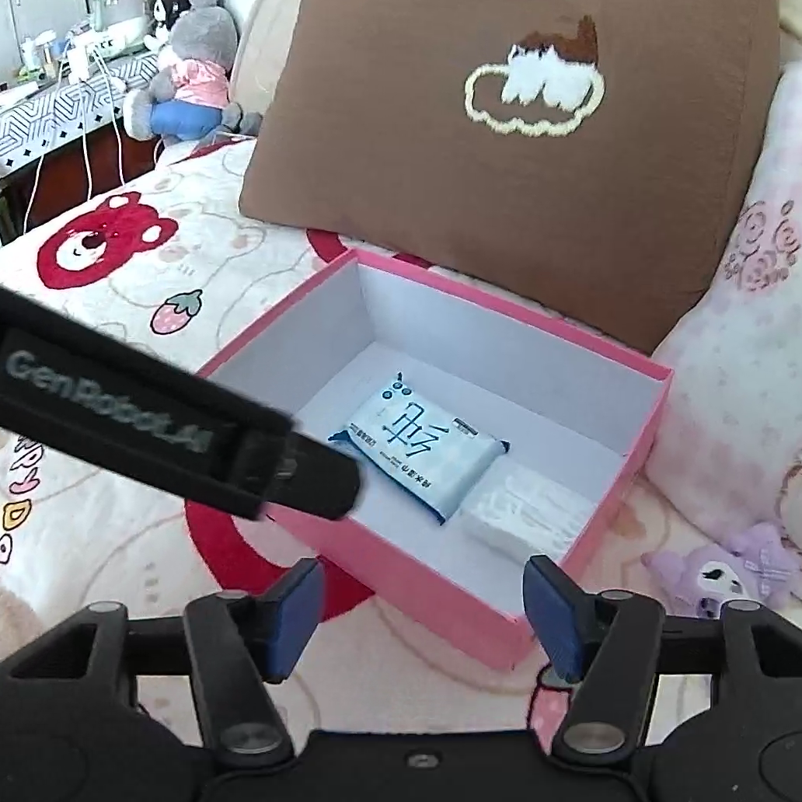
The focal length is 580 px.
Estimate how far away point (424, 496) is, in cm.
40.1
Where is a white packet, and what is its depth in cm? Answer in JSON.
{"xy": [525, 513], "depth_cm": 37.3}
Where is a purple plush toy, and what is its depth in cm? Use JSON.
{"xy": [723, 575], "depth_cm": 31.4}
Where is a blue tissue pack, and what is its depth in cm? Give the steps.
Pixel: (420, 451)
Opposite edges: (364, 403), (475, 484)
Size in the image = sqrt((475 - 364)^2 + (484 - 403)^2) = 137 px
Actual size ≈ 10.5 cm
Depth = focal length * actual size / size in the image = 580 * 10.5 / 137 = 44.5 cm
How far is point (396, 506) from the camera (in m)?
0.413
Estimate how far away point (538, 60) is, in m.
0.392
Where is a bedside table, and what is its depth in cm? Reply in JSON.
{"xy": [47, 113], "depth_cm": 92.1}
